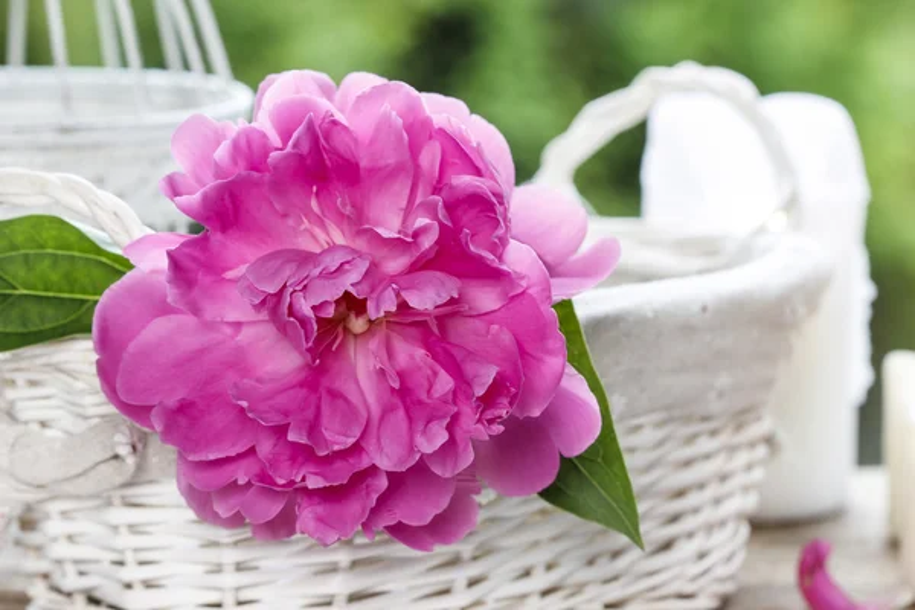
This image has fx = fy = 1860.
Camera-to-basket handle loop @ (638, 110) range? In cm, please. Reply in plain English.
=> 65.7 cm from the camera.
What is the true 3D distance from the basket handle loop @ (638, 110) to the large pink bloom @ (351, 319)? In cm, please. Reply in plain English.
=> Looks like 22.3 cm.
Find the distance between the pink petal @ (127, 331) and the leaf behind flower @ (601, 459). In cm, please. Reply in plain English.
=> Approximately 13.3 cm.
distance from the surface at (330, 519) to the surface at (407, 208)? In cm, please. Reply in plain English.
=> 8.1 cm
